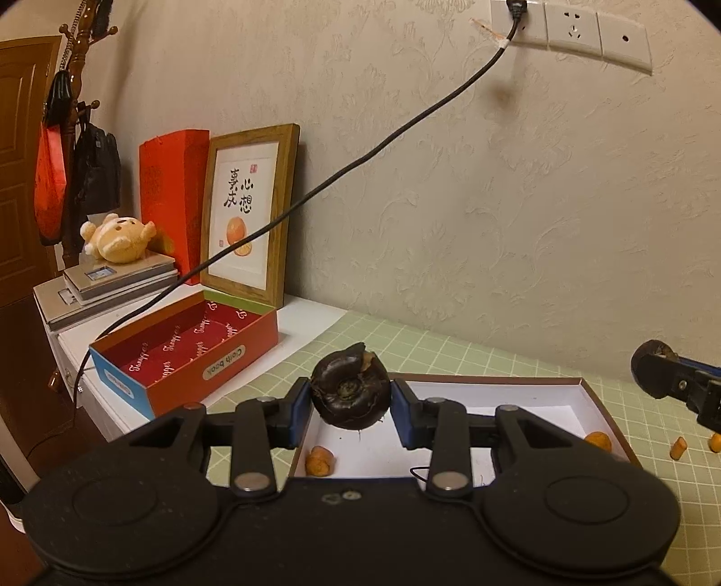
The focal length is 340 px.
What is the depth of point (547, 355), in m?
0.47
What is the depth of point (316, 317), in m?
0.58
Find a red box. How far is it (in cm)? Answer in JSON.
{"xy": [169, 359], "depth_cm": 43.8}
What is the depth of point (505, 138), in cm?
40.5
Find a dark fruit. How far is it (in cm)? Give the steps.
Location: (349, 381)
Endpoints: (336, 351), (365, 427)
Size in pixels = √((365 − 336)² + (427 − 351)²) = 81 px
True size ≈ 3.6 cm
Distance = focal length × true size ÷ size in pixels = 340 × 3.6 ÷ 81 = 15.1 cm
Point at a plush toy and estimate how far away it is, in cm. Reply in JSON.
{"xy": [118, 240], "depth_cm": 60.6}
